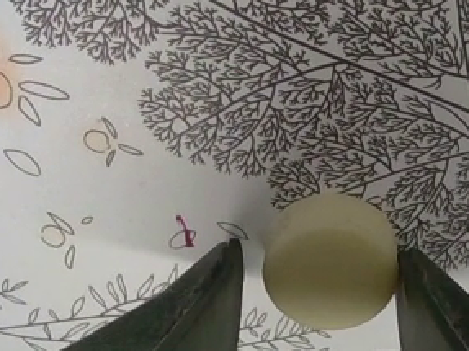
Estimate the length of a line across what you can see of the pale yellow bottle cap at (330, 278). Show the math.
Actual size ≈ 3.1 cm
Edge pixels: (330, 193), (330, 330)
Size in the image = 330 - 193 = 137 px
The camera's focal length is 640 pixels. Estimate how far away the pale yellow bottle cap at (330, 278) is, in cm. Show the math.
Distance from the camera = focal length * actual size / size in the image = 640 * 3.1 / 137 = 14.5 cm
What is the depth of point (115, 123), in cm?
13.5
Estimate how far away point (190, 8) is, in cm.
12.3
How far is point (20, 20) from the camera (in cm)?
12.5
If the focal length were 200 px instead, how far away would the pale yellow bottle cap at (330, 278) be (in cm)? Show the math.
Distance from the camera = focal length * actual size / size in the image = 200 * 3.1 / 137 = 4.5 cm
